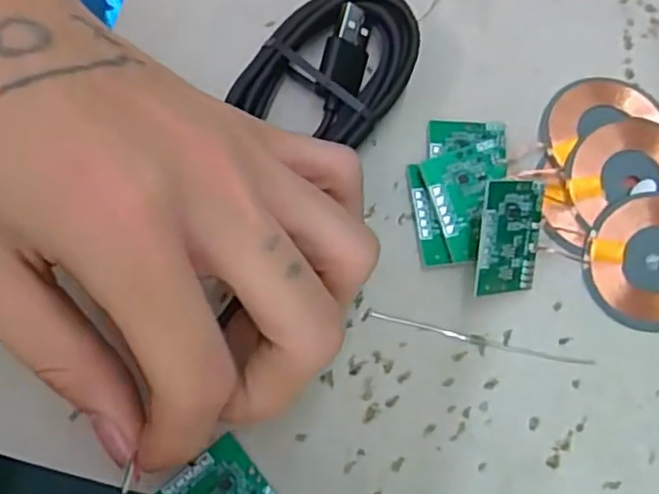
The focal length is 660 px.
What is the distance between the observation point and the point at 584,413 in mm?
199

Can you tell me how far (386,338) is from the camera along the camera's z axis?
202mm

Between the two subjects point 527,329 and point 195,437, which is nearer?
point 195,437

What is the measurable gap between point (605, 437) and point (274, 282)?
11.6 cm

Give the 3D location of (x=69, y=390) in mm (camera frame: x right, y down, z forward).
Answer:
(-66, 36, 164)

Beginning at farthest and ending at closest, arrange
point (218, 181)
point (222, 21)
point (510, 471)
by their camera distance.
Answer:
point (222, 21) > point (510, 471) > point (218, 181)

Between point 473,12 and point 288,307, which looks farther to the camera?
point 473,12

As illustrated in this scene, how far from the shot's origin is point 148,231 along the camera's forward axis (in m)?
0.131

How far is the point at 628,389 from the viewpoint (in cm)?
20.1

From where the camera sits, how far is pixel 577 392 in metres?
0.200

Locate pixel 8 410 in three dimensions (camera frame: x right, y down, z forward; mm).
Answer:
(-96, 49, 194)

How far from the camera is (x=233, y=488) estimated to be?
19.0 cm

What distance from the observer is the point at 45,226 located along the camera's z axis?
0.134m

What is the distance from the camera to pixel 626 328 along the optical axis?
0.674 feet

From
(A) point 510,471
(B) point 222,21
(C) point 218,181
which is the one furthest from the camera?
(B) point 222,21

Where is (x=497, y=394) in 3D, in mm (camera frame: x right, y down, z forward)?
(50, 44, 199)

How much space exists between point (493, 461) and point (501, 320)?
42mm

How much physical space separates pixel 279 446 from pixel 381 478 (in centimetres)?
3.1

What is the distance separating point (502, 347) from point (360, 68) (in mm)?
100

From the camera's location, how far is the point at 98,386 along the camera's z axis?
0.164 metres

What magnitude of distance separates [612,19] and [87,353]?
0.201 meters

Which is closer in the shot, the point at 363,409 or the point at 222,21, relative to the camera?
the point at 363,409
